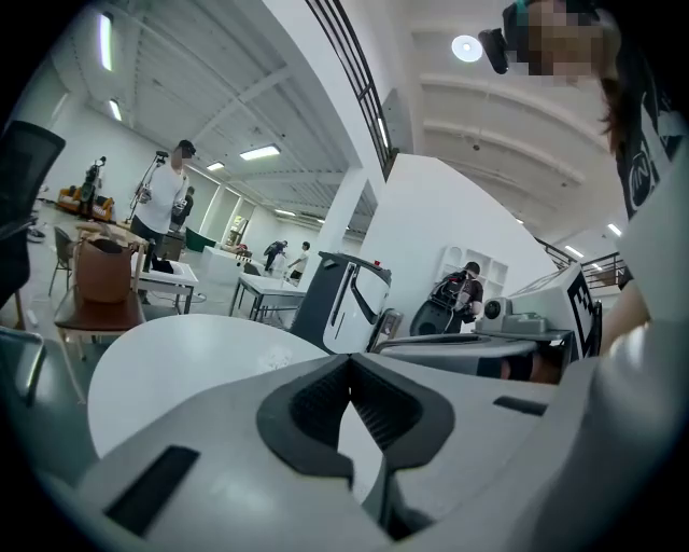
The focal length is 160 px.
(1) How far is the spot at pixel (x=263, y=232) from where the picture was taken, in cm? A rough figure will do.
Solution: Roughly 537 cm.
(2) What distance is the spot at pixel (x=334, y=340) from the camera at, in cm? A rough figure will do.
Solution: I'd estimate 131 cm.
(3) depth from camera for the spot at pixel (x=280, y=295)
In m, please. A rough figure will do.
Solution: I'd say 1.61 m.
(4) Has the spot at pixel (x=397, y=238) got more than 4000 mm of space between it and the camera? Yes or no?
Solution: No.
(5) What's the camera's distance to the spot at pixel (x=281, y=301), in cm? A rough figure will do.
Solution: Roughly 165 cm.
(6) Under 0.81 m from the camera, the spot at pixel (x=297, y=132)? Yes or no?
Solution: No.
